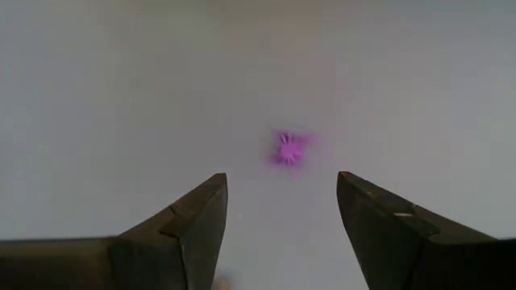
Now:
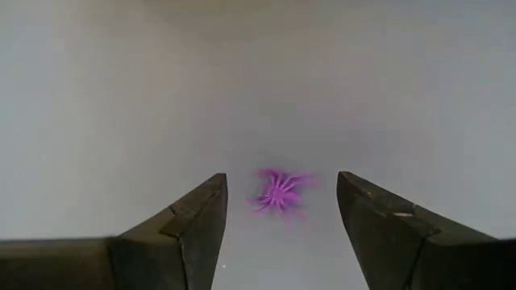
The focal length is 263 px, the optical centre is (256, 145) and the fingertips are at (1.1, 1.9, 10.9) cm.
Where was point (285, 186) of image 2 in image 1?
[294, 144]
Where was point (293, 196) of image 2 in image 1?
[303, 154]
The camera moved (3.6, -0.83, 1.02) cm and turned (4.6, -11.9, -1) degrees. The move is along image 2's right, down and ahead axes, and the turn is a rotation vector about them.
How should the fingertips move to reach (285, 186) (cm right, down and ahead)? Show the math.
In image 1: (294, 144)
Lens distortion: small
With the camera's turn undone = (294, 144) rotated by (-4.6, 11.9, 1) degrees = (352, 167)
Parallax in x = 352 - 285 = 67 px
Pixels from centre = 352 - 256 = 96 px
Depth = (focal length × move right - pixels from centre × move ahead) / parallax = (263 × 3.6 - 96 × 1.02) / 67 = (946.8 - 97.92) / 67 = 848.88 / 67 = 12.7 cm
Right of the camera = (x - centre x) × depth / focal length = (285 - 256) × 12.7 / 263 = 1.4 cm
Down from the camera = (y - centre y) × depth / focal length = (186 - 145) × 12.7 / 263 = 2.0 cm
From the fingertips = (right, down, depth) - fingertips = (1.4, 2.0, 12.7) - (1.1, 1.9, 10.9) = (0.3, 0.1, 1.8) cm
Would closing now pinch that exact spot? no
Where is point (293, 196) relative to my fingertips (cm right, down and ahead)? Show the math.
In image 1: (303, 154)
Lens distortion: small
With the camera's turn undone = (303, 154) rotated by (-4.6, 11.9, 1) degrees = (363, 178)
Parallax in x = 363 - 293 = 70 px
Pixels from centre = 363 - 256 = 107 px
Depth = (focal length × move right - pixels from centre × move ahead) / parallax = (263 × 3.6 - 107 × 1.02) / 70 = (946.8 - 109.14) / 70 = 837.66 / 70 = 12.0 cm
Right of the camera = (x - centre x) × depth / focal length = (293 - 256) × 12.0 / 263 = 1.7 cm
Down from the camera = (y - centre y) × depth / focal length = (196 - 145) × 12.0 / 263 = 2.3 cm
From the fingertips = (right, down, depth) - fingertips = (1.7, 2.3, 12.0) - (1.1, 1.9, 10.9) = (0.6, 0.4, 1.1) cm
Would closing now pinch that exact spot? maybe
